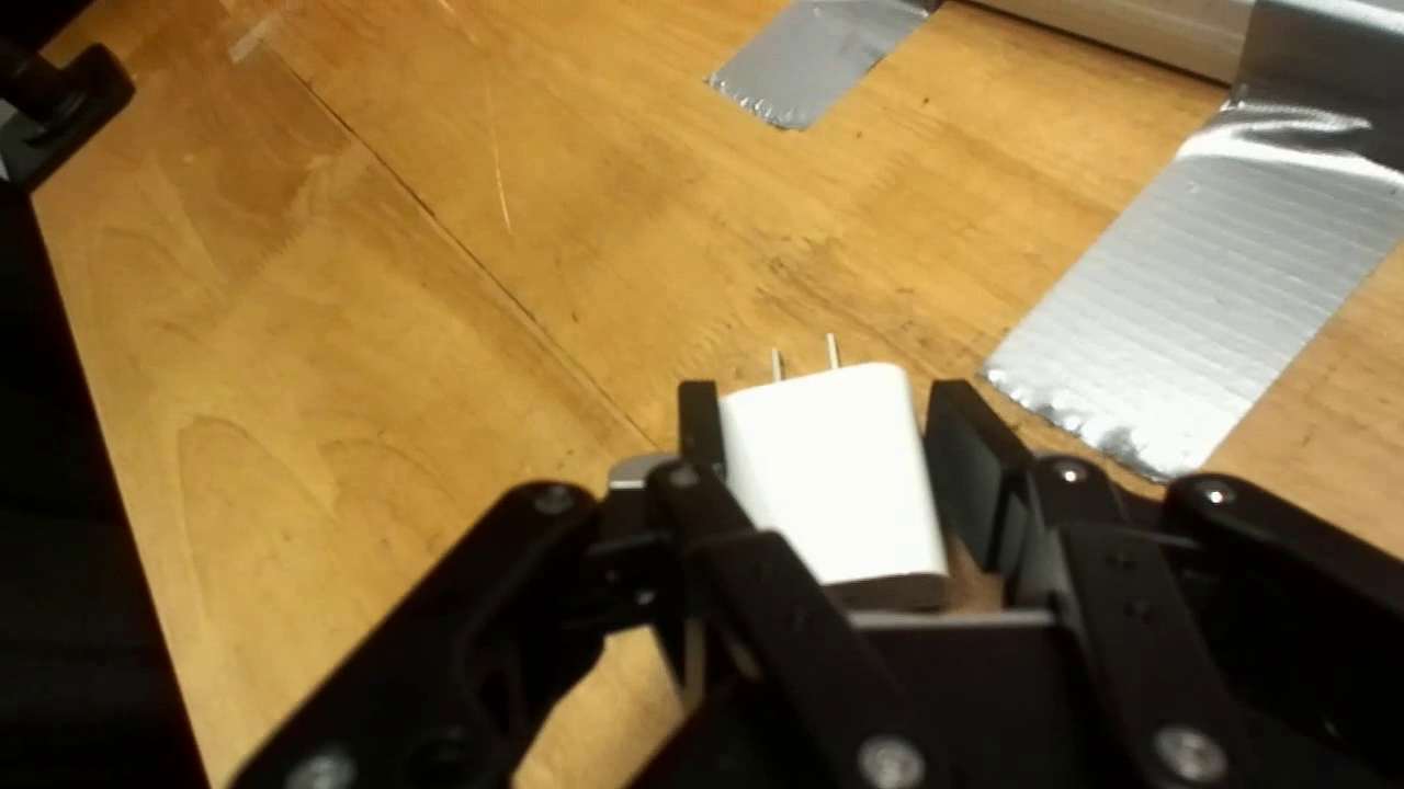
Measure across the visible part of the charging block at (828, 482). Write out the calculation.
Real size ≈ 4.3 cm
Edge pixels: (806, 376), (850, 583)
Apparent size = √((850 - 806)² + (583 - 376)²) = 212 px
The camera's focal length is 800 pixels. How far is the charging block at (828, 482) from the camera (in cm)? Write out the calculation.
Distance = focal length × real size / apparent size = 800 × 4.3 / 212 = 16.2 cm
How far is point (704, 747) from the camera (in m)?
0.077
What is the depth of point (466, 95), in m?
0.333
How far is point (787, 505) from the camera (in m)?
0.154
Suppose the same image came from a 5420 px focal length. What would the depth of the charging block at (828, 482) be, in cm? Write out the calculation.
Distance = focal length × real size / apparent size = 5420 × 4.3 / 212 = 109.9 cm
